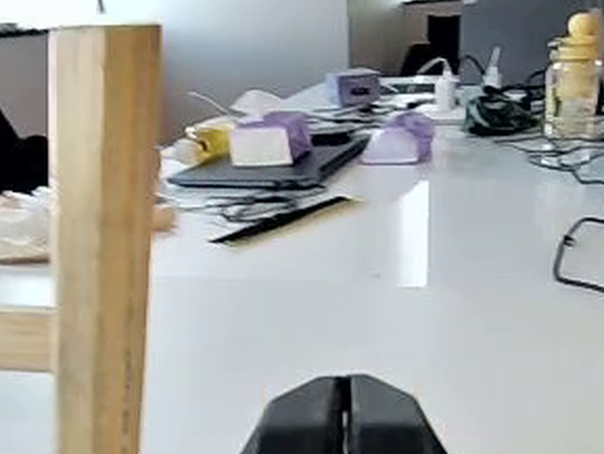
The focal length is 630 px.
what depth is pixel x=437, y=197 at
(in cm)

83.3 centimetres

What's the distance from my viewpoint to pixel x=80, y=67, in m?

0.213 metres

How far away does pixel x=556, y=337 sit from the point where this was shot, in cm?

45.1 centimetres

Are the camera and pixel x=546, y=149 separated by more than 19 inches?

Yes

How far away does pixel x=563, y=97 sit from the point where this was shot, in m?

1.054 metres

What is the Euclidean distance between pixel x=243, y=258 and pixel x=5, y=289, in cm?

23.1 centimetres

